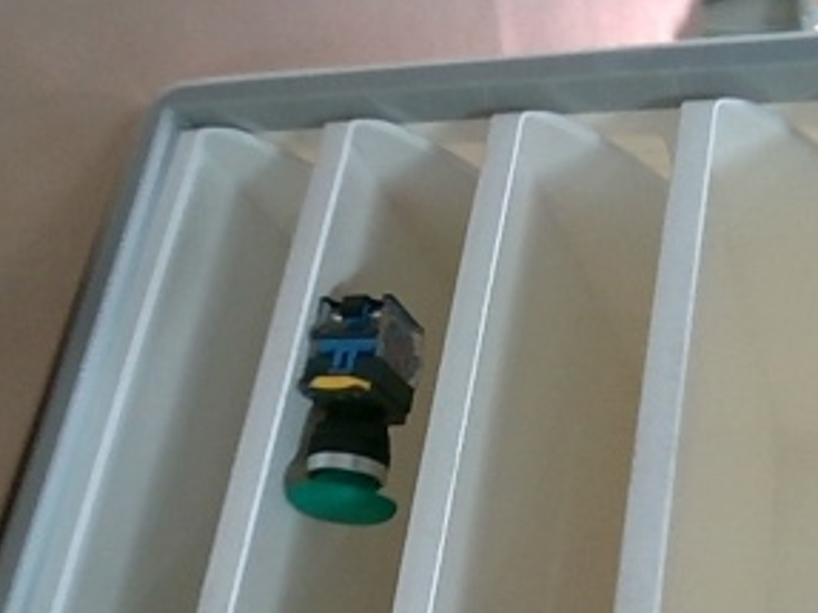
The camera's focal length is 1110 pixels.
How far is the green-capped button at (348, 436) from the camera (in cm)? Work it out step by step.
Actual span ≈ 8.2 cm
Edges: (333, 519), (375, 295)
Span in the image = √((375 − 333)² + (519 − 295)²) = 228 px
Depth = focal length × actual span ÷ span in the image = 1110 × 8.2 ÷ 228 = 39.9 cm
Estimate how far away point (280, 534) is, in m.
0.372
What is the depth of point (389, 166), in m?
0.419
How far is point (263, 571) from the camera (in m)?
0.364
